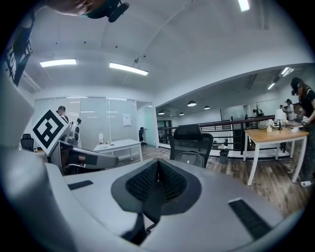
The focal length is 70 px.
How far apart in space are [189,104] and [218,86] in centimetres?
221.8

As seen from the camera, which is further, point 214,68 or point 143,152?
point 143,152

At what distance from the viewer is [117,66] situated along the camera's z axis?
1.621 meters

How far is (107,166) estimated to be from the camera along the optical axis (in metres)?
0.113

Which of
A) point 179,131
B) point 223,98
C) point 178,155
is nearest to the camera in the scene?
point 178,155

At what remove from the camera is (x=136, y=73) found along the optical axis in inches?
107.41

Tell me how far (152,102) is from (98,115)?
2594 millimetres

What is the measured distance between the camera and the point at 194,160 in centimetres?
61.0

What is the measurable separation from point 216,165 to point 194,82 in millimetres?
2577

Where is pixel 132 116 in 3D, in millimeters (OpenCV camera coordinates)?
(-1175, -298, 3121)

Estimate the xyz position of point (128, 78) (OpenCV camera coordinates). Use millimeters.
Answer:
(-1378, -1969, 2834)

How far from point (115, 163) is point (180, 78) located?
3.240 metres

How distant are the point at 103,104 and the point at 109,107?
257 millimetres

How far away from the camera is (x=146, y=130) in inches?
171.32

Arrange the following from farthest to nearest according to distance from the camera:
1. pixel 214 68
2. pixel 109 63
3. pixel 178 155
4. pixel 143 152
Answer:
pixel 143 152, pixel 109 63, pixel 214 68, pixel 178 155

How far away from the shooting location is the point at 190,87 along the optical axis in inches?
93.23

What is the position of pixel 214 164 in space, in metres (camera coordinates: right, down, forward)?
(1.369, 1.013, 1.470)

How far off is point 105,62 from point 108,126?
92.17 inches

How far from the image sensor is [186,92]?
2500 mm

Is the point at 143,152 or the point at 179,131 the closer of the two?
the point at 179,131

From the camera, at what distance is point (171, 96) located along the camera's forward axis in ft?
10.017

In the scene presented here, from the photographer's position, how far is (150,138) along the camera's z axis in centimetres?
407.9

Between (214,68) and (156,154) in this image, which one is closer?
(214,68)
